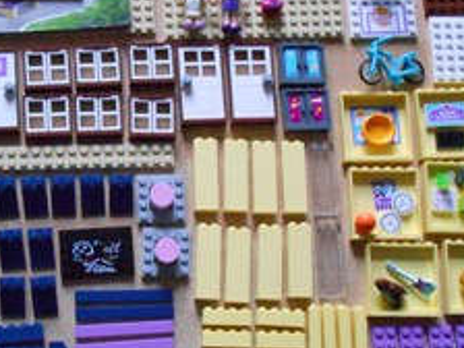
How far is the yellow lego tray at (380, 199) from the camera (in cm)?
47.3
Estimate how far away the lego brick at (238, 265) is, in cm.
46.2
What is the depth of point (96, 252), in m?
0.457
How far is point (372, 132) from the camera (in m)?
0.476
